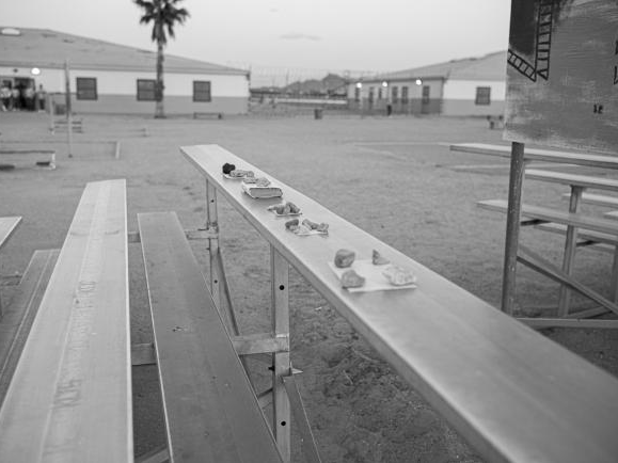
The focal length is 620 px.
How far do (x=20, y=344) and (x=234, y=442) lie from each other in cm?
151

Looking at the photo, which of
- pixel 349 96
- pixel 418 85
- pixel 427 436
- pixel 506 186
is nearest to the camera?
pixel 427 436

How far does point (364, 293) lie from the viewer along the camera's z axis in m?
1.62

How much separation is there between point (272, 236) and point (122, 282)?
26.7 inches

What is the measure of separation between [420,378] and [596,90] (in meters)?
1.86

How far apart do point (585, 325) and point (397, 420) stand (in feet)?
5.03

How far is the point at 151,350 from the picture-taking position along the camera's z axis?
2.47 metres

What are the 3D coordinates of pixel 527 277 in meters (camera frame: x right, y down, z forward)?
(1.88, 0.40, 5.38)

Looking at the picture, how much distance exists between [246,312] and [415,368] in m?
3.35

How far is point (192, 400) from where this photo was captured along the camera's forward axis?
223 cm

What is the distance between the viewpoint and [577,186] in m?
4.24

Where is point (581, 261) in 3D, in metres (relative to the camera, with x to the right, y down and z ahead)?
(2.57, 0.29, 5.90)

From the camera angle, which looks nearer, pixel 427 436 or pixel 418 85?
pixel 427 436

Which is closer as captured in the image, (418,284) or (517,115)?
(418,284)

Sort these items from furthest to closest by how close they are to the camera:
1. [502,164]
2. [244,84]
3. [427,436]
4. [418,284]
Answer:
[244,84] → [502,164] → [427,436] → [418,284]

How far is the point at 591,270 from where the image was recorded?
220 inches

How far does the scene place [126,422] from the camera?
1.45m

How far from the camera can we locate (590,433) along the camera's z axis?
3.32ft

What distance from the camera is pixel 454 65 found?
1939 inches

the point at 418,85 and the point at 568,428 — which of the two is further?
the point at 418,85

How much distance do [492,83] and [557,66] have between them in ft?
155

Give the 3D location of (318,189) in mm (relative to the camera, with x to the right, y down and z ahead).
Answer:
(148, -649, 9610)

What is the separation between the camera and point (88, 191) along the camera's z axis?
4.47 metres
